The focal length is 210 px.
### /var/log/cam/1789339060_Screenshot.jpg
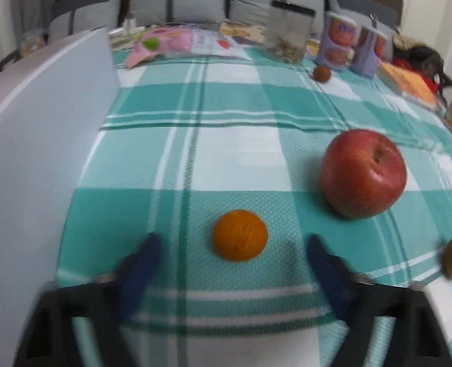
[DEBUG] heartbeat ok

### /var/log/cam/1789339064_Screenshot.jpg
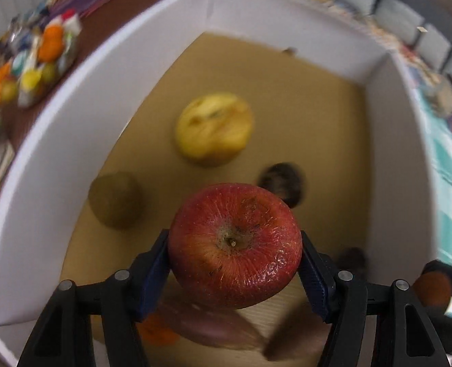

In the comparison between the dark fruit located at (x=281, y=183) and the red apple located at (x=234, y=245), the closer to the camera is the red apple.
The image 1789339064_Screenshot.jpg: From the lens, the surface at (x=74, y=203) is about 6.2 inches away.
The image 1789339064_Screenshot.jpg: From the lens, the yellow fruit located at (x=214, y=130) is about 6.2 inches away.
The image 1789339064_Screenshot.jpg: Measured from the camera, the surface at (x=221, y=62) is 10.0 inches away.
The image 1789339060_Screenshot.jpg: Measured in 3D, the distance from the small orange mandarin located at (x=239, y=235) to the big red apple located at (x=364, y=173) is 3.3 inches.
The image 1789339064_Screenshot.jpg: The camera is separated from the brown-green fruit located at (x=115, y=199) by 5.5 inches.
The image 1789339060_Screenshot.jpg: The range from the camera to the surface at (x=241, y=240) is 4.4 inches.
